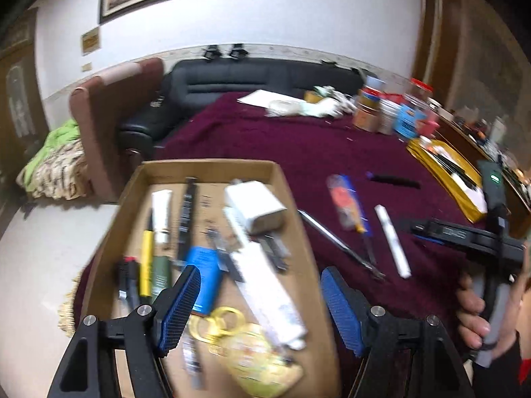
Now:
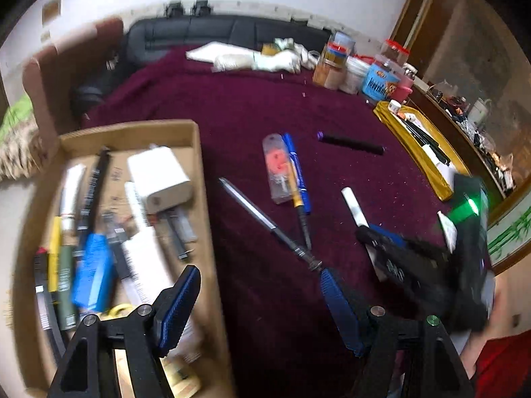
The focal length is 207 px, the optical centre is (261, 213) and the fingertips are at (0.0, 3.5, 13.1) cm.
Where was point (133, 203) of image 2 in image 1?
[234, 224]
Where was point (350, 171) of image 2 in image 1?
[396, 204]
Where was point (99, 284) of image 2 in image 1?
[207, 289]
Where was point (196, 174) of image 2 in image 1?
[287, 204]
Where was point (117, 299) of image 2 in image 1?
[219, 302]
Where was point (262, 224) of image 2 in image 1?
[337, 245]
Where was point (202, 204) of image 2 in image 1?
[298, 227]
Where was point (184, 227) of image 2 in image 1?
[279, 246]
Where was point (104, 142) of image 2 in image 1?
[190, 172]
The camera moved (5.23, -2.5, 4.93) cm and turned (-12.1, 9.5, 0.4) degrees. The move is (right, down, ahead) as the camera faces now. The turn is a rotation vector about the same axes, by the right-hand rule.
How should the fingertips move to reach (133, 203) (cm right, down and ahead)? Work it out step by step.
In image 1: (234, 224)
Lens distortion: too large to triangulate
Depth by eye ≈ 16.3 cm
Right of the camera ≈ -11.6 cm
Down from the camera ≈ -1.0 cm
Offset = (right, down, depth) − fingertips = (-11.6, -1.0, 16.3) − (0.0, 3.5, 13.1) = (-11.6, -4.5, 3.2) cm
Would closing now pinch that exact spot? no
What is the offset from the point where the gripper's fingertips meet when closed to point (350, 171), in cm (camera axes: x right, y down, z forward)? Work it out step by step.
In image 1: (396, 204)
Lens distortion: too large to triangulate
Depth by eye ≈ 29.8 cm
Right of the camera ≈ 14.0 cm
Down from the camera ≈ -6.6 cm
Offset = (right, down, depth) − fingertips = (14.0, -6.6, 29.8) − (0.0, 3.5, 13.1) = (14.0, -10.1, 16.7) cm
Would closing now pinch that exact spot? no
